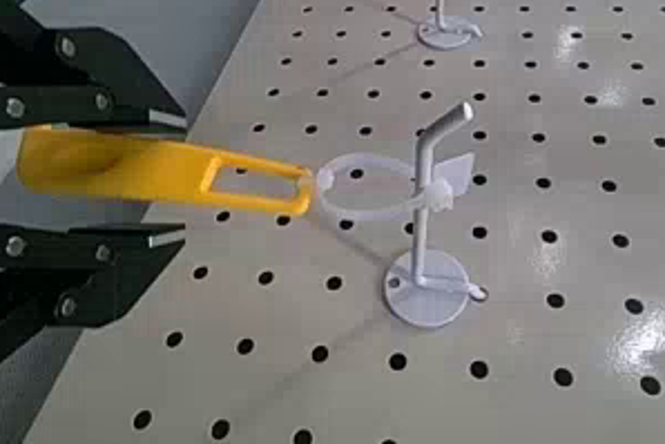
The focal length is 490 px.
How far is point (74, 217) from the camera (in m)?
0.269
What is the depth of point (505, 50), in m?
0.284
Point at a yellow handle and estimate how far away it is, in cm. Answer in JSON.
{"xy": [74, 161], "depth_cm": 13.6}
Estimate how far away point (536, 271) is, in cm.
19.3
